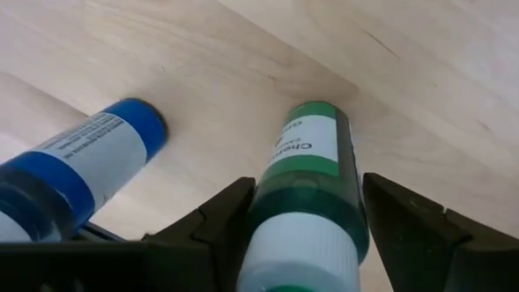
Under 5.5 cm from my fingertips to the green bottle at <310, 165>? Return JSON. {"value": true}
